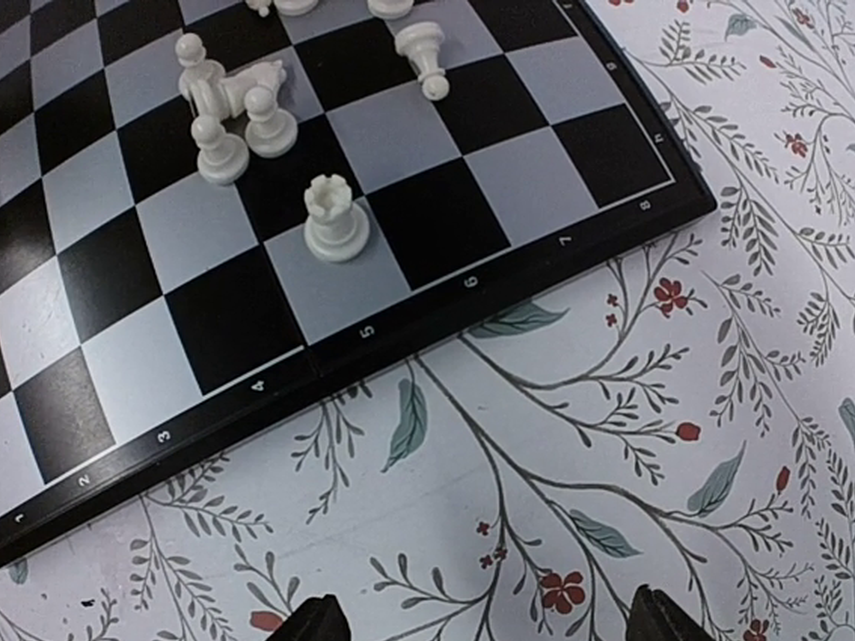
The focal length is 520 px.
- forward end effector travel left to the chessboard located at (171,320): 6 centimetres.
- the white pawn located at (222,159) offset left or right of the gripper: 7 centimetres to the left.
- the chessboard offset from gripper (L/R): 9 centimetres to the left.
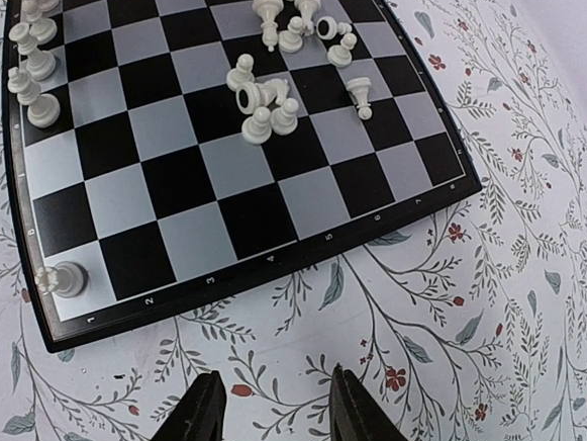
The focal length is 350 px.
- forward end effector travel left to the white pawn located at (283,116): 12 centimetres.
- the chessboard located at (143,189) offset left or right of the gripper: 6 centimetres to the left.
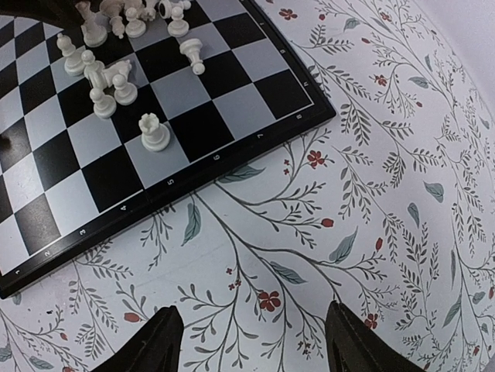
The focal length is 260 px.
- forward end effector travel left to the chessboard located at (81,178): 7 centimetres.
- the chessboard offset left or right of the gripper: 11 centimetres to the left.
